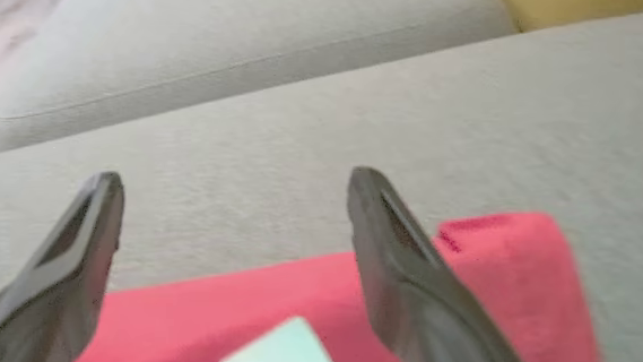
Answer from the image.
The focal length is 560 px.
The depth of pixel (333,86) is 37.0 cm.
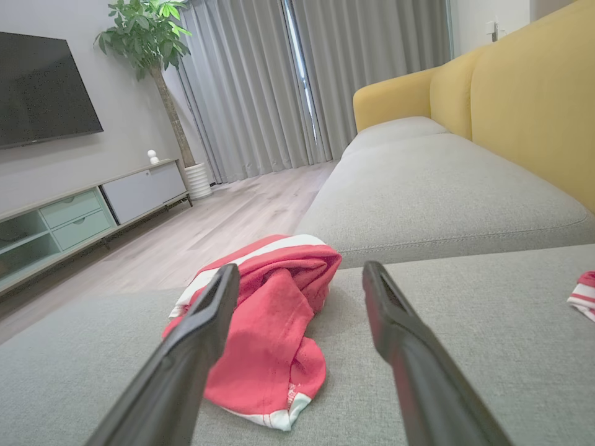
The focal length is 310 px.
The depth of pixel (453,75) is 158.3 cm.
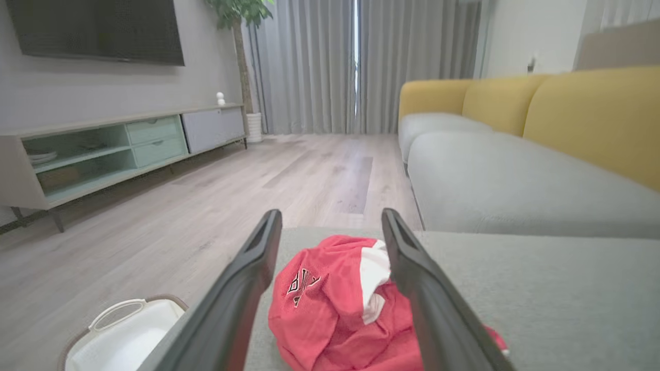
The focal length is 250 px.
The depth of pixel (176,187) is 177.9 cm.
